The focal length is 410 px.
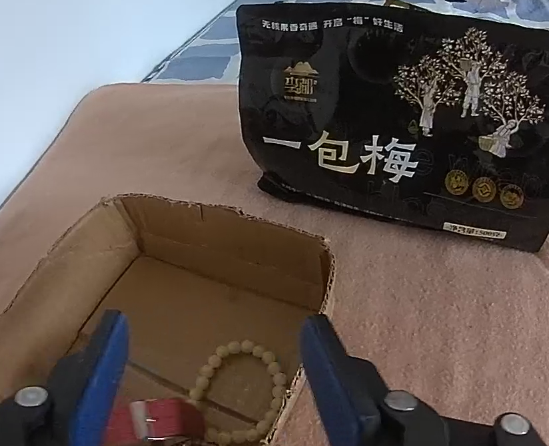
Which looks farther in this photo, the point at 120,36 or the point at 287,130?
the point at 120,36

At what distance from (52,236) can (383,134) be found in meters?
0.30

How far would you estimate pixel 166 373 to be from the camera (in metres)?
0.23

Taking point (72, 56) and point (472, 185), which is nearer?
point (472, 185)

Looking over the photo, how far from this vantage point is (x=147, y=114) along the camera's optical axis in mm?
452

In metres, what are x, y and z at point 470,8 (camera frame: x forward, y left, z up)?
(0.612, -0.372, 0.377)

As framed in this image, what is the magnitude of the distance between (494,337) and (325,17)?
225 millimetres

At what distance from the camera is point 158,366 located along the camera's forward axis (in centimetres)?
23.9

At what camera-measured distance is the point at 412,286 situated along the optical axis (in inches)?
10.19

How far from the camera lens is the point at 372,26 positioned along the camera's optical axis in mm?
229

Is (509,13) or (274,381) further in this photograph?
(509,13)

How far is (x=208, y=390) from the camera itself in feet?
0.73

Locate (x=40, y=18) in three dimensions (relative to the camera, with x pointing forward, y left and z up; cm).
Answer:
(39.5, 27.7, 25.3)

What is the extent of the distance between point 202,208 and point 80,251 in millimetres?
93

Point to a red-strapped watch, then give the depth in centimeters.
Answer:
(156, 419), 18.6 centimeters

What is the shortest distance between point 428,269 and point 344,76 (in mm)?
139

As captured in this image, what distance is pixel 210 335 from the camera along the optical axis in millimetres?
250

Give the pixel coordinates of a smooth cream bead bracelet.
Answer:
(240, 388)

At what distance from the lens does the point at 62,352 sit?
24.9 centimetres
